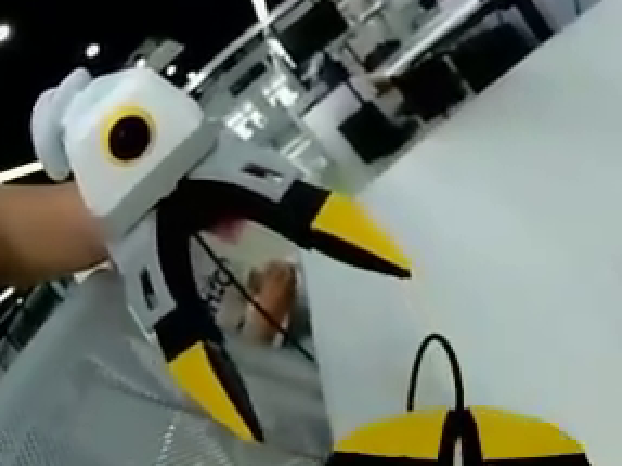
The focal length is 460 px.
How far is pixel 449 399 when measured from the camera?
21.7cm

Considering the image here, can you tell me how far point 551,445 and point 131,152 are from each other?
207 mm

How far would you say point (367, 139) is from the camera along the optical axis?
3.511 meters

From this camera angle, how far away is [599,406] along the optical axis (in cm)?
14.7

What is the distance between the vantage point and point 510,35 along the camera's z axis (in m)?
1.916

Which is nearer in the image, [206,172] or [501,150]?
[206,172]

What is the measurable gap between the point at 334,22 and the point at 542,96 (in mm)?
3156

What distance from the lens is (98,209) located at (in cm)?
21.4

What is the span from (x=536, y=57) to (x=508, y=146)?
0.262m

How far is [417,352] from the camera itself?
0.881 feet

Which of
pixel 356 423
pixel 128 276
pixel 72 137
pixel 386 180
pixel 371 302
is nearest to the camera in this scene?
pixel 72 137

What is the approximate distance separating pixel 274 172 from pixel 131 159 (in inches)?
2.89

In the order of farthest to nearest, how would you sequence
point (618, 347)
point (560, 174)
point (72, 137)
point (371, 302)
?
point (371, 302), point (560, 174), point (72, 137), point (618, 347)

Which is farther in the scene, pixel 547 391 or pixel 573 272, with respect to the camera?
pixel 573 272

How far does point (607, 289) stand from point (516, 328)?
0.052 metres

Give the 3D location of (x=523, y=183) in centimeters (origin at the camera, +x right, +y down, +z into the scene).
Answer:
(16.1, -3.7, 32.2)

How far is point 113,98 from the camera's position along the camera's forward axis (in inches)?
7.96

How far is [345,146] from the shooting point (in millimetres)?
3580

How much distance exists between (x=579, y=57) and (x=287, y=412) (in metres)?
0.482

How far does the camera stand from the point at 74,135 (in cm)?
20.1

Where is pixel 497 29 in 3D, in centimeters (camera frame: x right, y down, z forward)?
(89.0, -102.3, 198.6)

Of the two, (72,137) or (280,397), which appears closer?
(72,137)

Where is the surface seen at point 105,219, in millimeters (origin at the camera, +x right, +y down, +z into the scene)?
(-107, -3, 219)
